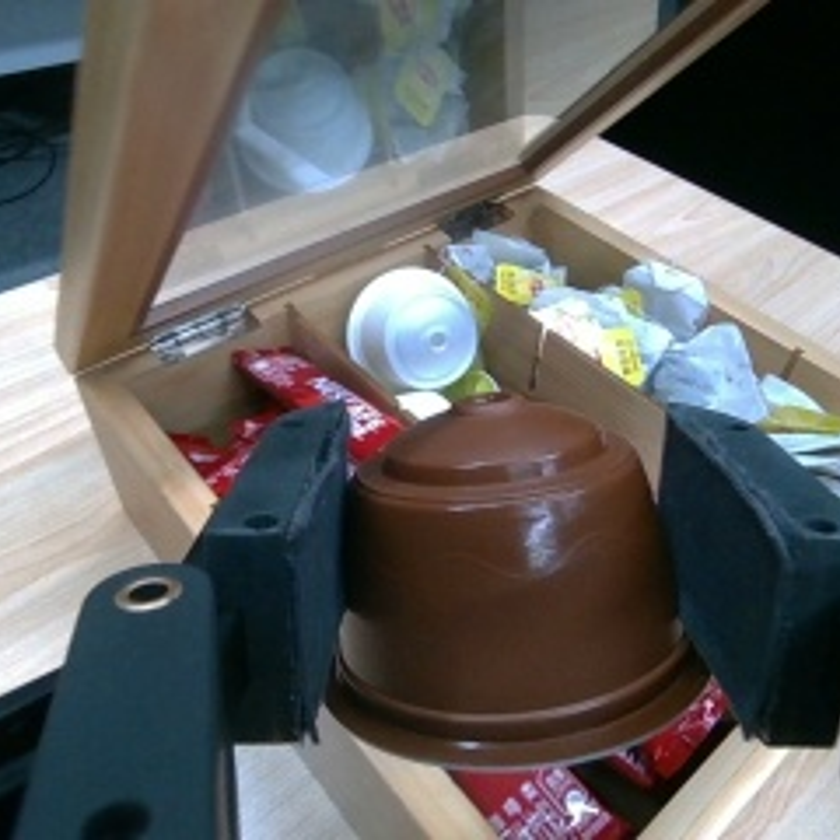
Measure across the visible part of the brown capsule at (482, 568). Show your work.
Actual size ≈ 3.8 cm
Edges: (436, 417), (543, 765)
Size in the image = √((543 − 436)² + (765 − 417)²) = 364 px
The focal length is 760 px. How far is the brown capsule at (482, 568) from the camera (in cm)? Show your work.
Distance from the camera = focal length × actual size ÷ size in the image = 760 × 3.8 ÷ 364 = 7.9 cm
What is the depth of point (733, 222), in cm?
49.7
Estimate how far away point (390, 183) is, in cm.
28.5
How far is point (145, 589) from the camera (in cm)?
6.4
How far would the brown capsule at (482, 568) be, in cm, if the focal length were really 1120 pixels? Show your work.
Distance from the camera = focal length × actual size ÷ size in the image = 1120 × 3.8 ÷ 364 = 11.7 cm
